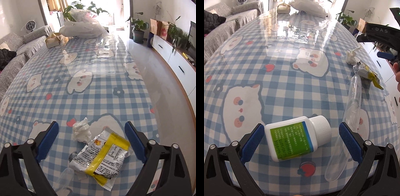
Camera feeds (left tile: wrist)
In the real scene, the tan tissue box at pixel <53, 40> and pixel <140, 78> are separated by 56 cm, point to point.
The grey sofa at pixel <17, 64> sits 72 cm from the camera.
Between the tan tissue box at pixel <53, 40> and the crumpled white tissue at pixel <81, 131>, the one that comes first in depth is the crumpled white tissue.
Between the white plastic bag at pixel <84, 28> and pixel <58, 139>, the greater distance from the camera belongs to the white plastic bag at pixel <84, 28>.
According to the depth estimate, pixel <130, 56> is 34 cm from the camera.
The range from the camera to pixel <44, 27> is 111 cm.
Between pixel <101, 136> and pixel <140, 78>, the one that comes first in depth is pixel <101, 136>.
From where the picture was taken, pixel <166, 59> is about 100 cm away.
